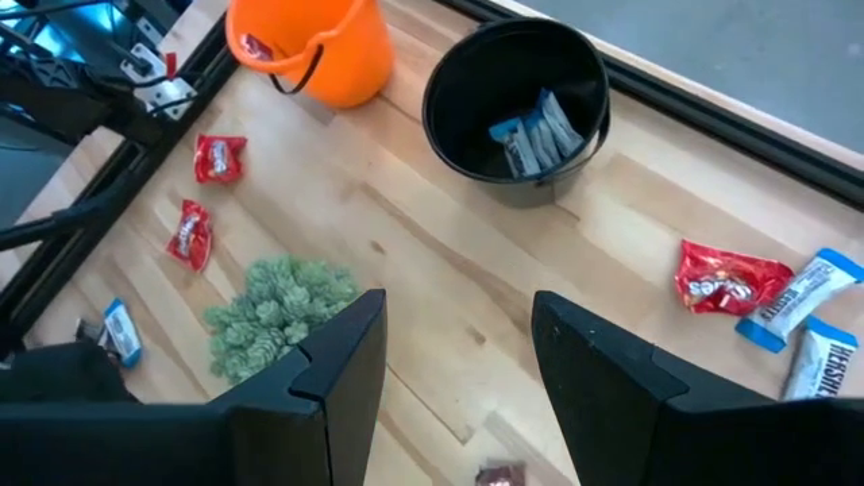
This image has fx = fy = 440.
<question>left/right distance from the fingertips to the orange basket located at [319, 41]</question>
<answer>left: 0.111 m</answer>
<question>How far apart are the jaw tips and the red candy located at [726, 281]?</question>
<answer>0.331 m</answer>
<question>The orange basket located at [319, 41] — how far ahead of the fingertips along the approach axis?</question>
<answer>0.336 m</answer>
<question>How far do you have to raise or lower the gripper, in its own frame, to point straight at the orange basket located at [319, 41]?</question>
<answer>up: 0.085 m</answer>
